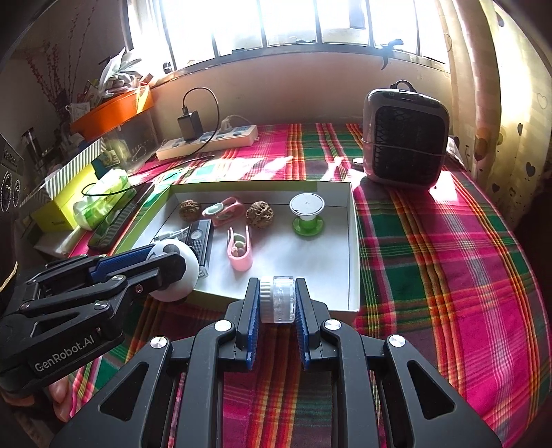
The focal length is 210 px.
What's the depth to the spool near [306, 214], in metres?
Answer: 0.193 metres
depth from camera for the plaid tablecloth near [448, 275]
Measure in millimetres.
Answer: 154 millimetres
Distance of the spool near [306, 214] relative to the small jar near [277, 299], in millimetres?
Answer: 108 millimetres
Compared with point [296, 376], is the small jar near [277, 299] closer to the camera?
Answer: Yes
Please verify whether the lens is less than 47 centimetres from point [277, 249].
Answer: Yes
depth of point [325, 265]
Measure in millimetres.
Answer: 188 millimetres
